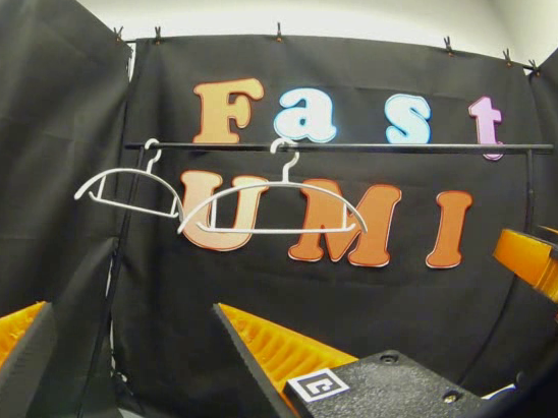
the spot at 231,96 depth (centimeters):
119.2
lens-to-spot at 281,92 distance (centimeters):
118.7
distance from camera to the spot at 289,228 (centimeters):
112.0
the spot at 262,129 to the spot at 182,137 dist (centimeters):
30.9
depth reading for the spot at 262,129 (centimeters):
116.7
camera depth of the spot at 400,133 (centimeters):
115.1
